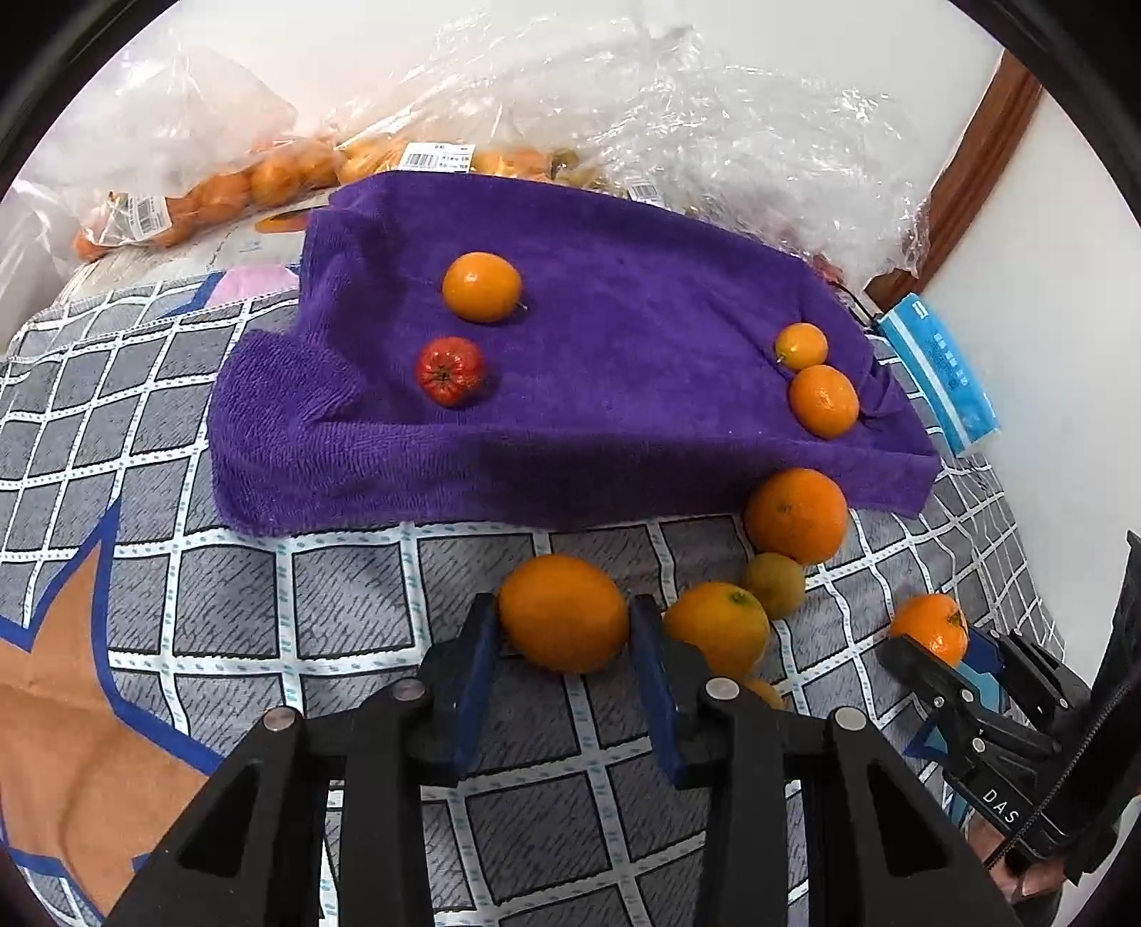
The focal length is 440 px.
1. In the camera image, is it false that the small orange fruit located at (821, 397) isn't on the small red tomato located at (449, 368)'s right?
yes
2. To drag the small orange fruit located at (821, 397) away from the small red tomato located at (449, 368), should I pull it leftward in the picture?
no
